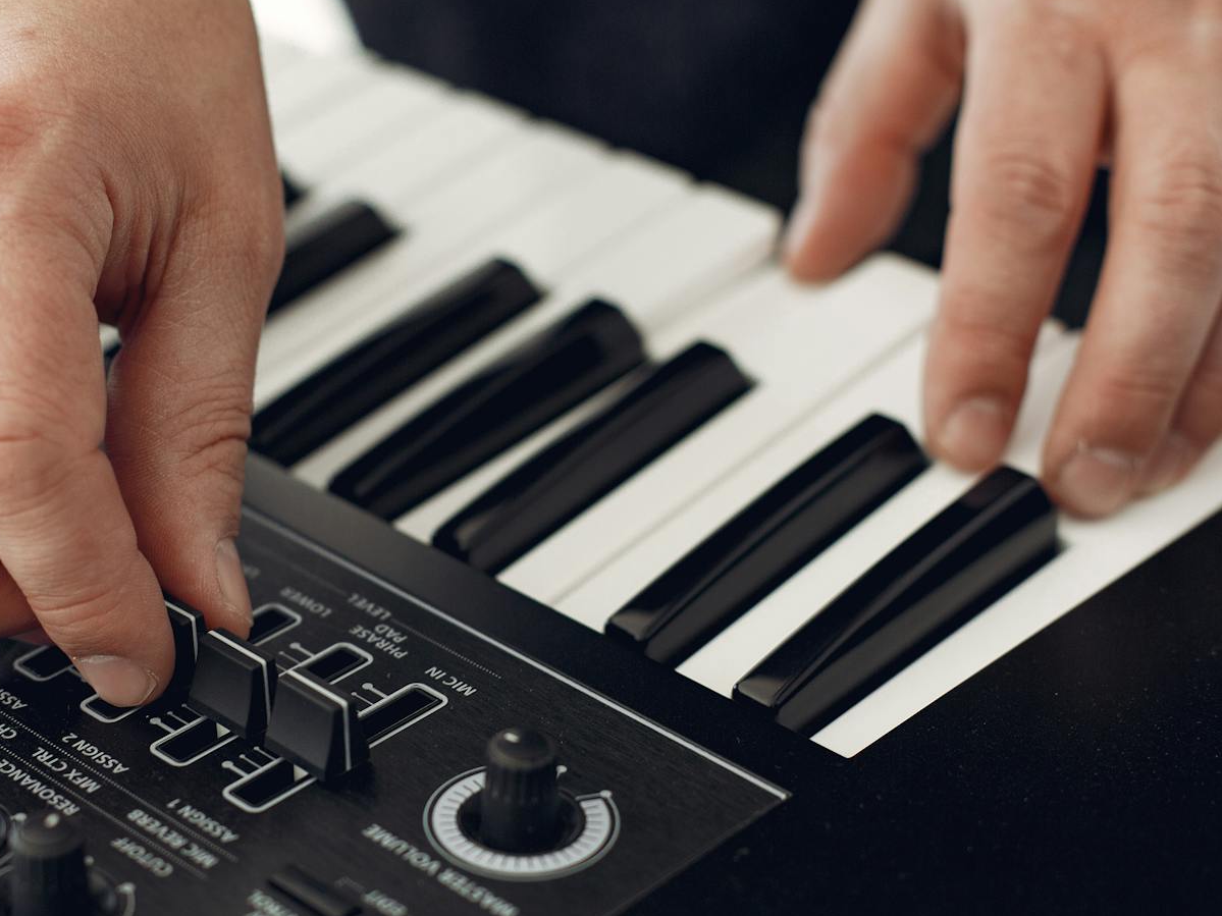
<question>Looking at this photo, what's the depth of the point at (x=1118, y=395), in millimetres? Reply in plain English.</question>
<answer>In this image, the depth of the point at (x=1118, y=395) is roughly 501 mm.</answer>
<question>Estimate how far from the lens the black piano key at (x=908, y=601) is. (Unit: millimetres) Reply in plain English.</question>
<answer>The black piano key at (x=908, y=601) is at a depth of 474 mm.</answer>
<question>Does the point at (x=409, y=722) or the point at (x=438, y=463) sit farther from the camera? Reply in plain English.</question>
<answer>Comparing the point at (x=438, y=463) and the point at (x=409, y=722), the more distant object is the point at (x=438, y=463).</answer>
